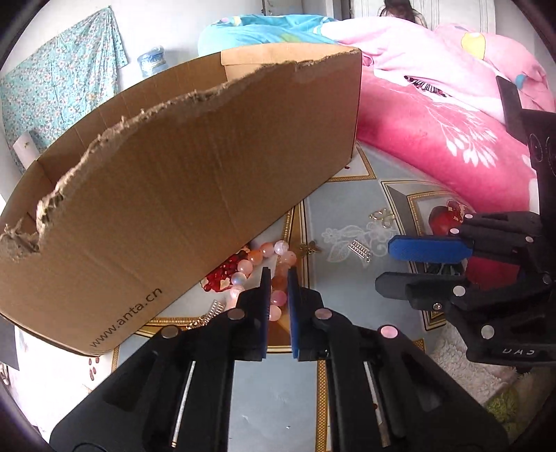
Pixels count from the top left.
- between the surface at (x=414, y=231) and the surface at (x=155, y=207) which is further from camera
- The surface at (x=414, y=231)
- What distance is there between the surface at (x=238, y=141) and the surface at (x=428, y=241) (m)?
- Roughly 0.125 meters
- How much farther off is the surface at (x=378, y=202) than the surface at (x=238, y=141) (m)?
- Roughly 0.069 meters
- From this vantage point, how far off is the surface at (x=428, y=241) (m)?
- Roughly 0.110 meters
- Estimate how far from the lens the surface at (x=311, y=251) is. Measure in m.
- Roughly 0.144 meters
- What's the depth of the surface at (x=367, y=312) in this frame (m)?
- Roughly 0.113 meters
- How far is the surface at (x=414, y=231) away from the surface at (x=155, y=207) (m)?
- Roughly 0.172 meters
